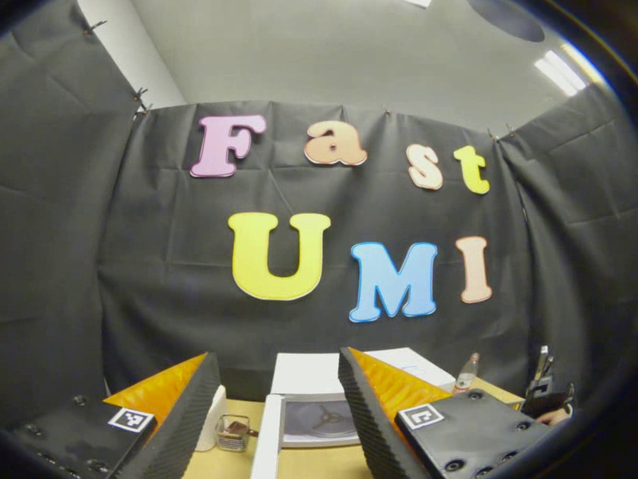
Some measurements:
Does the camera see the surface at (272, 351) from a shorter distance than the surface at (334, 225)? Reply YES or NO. YES
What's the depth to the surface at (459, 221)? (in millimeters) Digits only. 999
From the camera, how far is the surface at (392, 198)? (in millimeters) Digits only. 963
